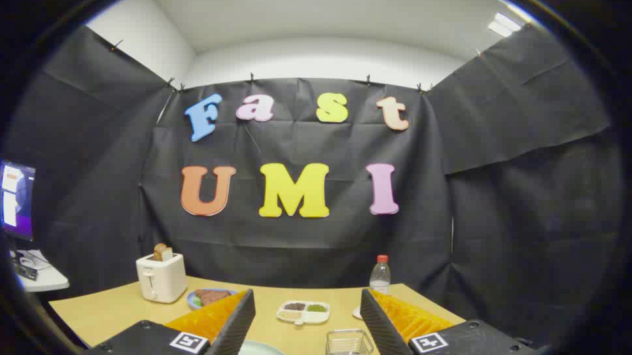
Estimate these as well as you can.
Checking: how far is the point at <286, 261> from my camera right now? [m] The depth is 0.921 m.
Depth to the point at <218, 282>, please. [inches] The depth is 27.7 in.
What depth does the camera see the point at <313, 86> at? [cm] Roughly 129.4 cm from the viewpoint.
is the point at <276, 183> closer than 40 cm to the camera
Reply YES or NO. NO
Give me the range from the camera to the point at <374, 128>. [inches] Looks like 46.8 in.
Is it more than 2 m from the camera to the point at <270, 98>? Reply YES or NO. NO
